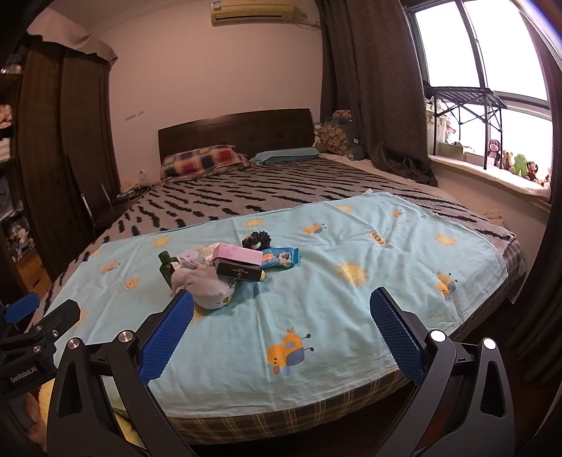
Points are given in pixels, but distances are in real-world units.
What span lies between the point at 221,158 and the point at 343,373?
1.554 m

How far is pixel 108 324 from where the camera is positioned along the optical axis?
274 millimetres

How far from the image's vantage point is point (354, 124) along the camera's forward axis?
59.58 inches

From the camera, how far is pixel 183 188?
1.305m

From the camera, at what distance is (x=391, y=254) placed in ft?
1.277

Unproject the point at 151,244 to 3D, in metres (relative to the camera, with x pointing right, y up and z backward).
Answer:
(-0.382, -0.038, -0.561)

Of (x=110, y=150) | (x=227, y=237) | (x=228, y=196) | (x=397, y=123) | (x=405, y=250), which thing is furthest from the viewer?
(x=110, y=150)

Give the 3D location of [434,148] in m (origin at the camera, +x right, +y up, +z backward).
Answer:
(1.018, 0.549, -1.083)

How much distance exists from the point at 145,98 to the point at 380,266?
2.274 meters

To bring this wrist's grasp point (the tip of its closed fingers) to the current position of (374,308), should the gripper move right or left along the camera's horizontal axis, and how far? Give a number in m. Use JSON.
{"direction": "right", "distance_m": 0.049}

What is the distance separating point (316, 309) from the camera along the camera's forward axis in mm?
288

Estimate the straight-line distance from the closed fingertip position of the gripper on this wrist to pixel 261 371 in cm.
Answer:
15.8

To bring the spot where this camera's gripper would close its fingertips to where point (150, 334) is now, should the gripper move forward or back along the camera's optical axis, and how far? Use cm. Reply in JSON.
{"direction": "back", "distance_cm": 6.2}

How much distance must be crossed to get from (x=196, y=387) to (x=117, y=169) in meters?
2.268

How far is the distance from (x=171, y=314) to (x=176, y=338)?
0.013m

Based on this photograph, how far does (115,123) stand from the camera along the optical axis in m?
1.480

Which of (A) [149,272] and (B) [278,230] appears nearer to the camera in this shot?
(A) [149,272]

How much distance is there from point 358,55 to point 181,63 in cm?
158.3

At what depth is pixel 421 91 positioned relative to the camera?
814mm

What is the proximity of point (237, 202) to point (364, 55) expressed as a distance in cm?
138.6

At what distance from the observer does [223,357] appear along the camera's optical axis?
23.5cm

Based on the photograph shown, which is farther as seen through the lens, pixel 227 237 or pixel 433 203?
pixel 433 203

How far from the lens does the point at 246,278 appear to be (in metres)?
0.327

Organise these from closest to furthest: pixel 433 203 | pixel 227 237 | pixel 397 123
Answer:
pixel 227 237, pixel 433 203, pixel 397 123

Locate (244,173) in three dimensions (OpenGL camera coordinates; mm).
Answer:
(-240, 392, -1402)

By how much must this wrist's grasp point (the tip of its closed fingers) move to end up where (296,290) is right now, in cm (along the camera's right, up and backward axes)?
(2.5, -5.5, -20.2)

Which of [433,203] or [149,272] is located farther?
[433,203]
